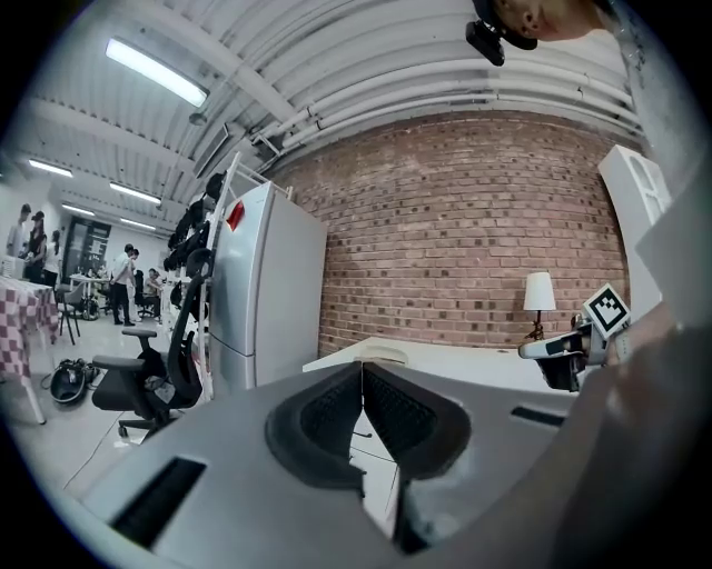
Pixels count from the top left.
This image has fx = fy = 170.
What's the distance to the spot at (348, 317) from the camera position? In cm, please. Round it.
109 cm.
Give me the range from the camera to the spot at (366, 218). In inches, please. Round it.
44 in.
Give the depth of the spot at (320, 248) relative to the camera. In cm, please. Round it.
111 cm.
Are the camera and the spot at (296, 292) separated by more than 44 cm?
Yes.
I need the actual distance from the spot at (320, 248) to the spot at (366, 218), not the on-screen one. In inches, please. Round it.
15 in.
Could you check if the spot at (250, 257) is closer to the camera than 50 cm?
No.
